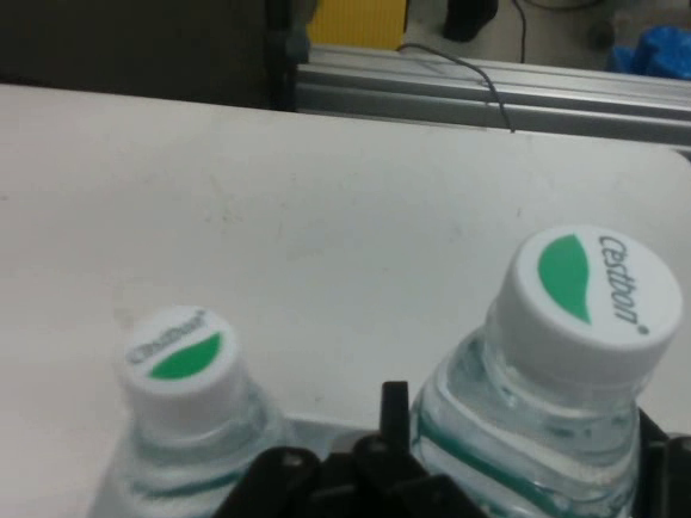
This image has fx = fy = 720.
Input: I need to know whether the white cap at 181,372 is too wide for fingers that open to 0.7 inches. Is it? Yes or no?
Output: yes
Input: Which horizontal direction must the white cap at 181,372 itself travel to be centred in the picture?
Output: right
Input: If the bottle at 203,420 had to go to where the white cap at 181,372 is, what would the move be in the camera's left/right, up/down and forward/back directions?
Output: 0.1 inches left, 0.5 inches up, 0.4 inches back
